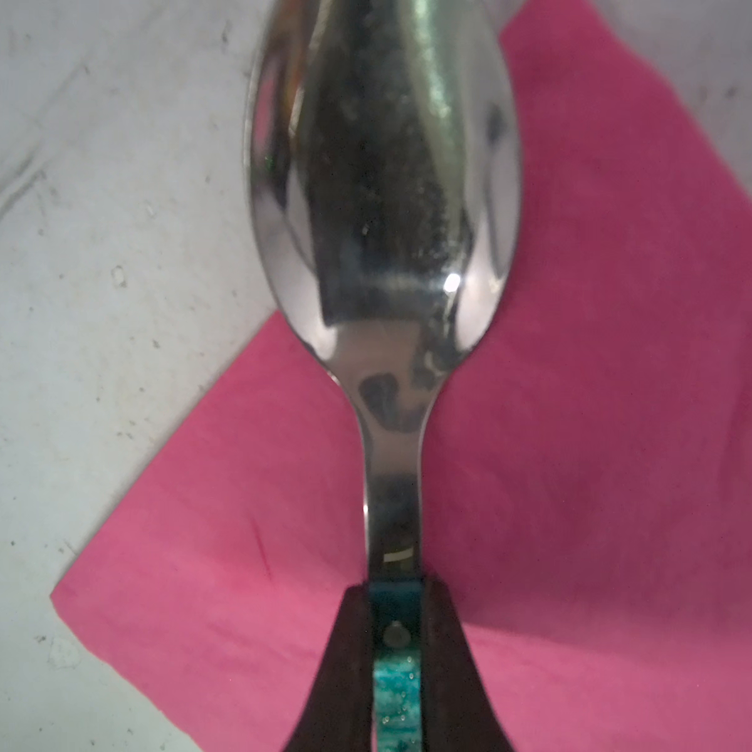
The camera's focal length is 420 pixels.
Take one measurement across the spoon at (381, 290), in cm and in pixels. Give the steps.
Physical size ≈ 4.1 cm
Edge pixels: (272, 290), (502, 290)
Apparent size = 502 − 272 = 230 px
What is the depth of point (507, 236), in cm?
7.0
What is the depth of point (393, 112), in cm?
6.5
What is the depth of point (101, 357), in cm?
10.5
